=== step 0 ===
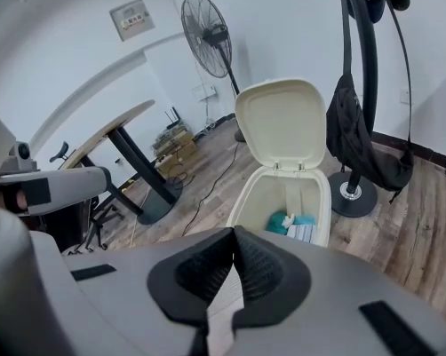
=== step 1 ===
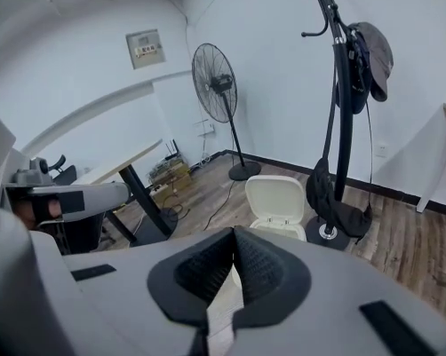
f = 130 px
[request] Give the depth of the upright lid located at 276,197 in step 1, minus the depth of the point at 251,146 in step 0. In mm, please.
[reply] 86 mm.
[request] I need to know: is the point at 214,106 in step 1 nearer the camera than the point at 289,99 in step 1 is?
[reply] No.
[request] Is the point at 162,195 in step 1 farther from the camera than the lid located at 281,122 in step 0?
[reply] Yes.
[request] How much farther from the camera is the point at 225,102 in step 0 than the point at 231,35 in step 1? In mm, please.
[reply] 994 mm.
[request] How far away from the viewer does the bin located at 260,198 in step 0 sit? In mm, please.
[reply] 425 mm.
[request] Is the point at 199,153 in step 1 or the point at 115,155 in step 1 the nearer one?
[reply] The point at 115,155 in step 1.
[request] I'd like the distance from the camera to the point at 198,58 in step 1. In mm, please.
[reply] 1022 mm.
